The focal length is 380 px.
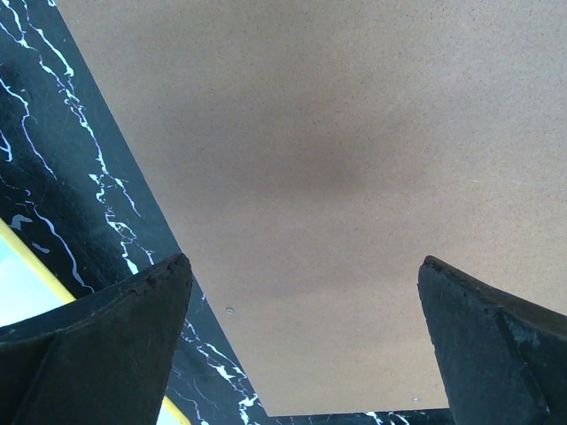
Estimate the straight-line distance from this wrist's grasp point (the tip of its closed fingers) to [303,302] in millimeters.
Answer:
98

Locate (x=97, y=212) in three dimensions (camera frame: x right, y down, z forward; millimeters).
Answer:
(-107, 0, 227)

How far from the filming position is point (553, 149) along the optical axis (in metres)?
0.166

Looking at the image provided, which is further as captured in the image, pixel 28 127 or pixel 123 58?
pixel 28 127

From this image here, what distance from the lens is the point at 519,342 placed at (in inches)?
2.97

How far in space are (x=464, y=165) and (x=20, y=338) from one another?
0.580 ft

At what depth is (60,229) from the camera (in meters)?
0.237

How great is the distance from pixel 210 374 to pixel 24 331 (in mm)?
237

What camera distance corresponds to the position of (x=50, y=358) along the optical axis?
72 millimetres

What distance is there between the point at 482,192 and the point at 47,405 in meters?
0.186

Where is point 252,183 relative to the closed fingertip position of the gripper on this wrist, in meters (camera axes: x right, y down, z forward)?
(-0.023, -0.034, 0.052)

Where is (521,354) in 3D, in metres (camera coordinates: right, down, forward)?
(0.049, 0.029, 0.075)

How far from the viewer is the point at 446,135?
172 mm

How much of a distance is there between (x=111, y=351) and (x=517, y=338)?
0.091 m

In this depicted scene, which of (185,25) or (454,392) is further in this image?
(185,25)

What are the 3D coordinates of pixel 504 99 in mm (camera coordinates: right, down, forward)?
(96, -49, 159)

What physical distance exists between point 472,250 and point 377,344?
93 mm

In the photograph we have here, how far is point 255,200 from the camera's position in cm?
20.6

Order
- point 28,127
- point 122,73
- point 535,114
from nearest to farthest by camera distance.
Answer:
point 535,114
point 122,73
point 28,127

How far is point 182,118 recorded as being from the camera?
188 millimetres

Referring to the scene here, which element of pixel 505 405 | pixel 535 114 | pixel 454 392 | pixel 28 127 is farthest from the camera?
pixel 28 127

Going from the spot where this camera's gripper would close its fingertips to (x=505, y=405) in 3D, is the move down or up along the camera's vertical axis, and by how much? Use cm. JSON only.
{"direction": "down", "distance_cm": 2.4}

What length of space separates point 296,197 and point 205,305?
4.10 inches

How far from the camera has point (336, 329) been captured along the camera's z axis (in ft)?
0.815

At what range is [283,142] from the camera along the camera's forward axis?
18.6 centimetres

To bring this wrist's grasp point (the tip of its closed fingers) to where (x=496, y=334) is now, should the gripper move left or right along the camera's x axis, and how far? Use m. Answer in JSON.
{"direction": "right", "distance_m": 0.042}

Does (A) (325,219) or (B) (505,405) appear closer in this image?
(B) (505,405)
